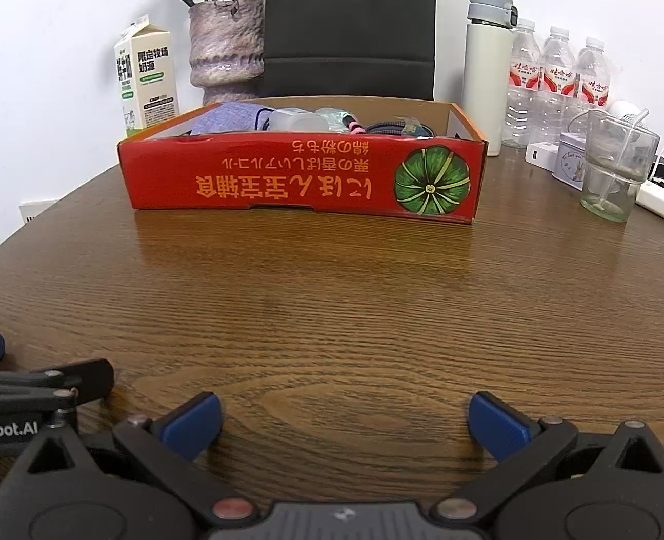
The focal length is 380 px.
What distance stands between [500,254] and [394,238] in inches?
3.15

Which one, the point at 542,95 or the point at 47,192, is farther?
the point at 47,192

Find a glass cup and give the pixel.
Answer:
[614, 173]

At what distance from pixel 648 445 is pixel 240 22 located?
0.645 m

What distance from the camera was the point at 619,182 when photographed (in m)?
0.305

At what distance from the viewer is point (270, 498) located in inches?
4.63

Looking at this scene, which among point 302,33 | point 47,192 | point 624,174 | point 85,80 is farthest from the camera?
point 47,192

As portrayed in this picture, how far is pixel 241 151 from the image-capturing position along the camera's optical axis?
293 millimetres

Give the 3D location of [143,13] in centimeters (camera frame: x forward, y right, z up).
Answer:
(59.3, -39.4, 54.7)

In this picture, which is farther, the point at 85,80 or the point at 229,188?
the point at 85,80

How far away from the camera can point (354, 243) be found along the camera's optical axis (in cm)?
27.3

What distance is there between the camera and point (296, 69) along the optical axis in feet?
1.693

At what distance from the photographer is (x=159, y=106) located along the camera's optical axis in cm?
51.4

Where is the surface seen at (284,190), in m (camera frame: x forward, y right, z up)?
(0.308, -0.039, 0.066)

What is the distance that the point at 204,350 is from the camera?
185mm

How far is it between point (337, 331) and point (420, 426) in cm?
7.0

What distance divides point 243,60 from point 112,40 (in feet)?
1.350

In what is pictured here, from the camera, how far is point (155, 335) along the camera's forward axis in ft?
0.640

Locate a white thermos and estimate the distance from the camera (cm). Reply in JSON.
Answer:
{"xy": [487, 71], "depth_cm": 42.6}
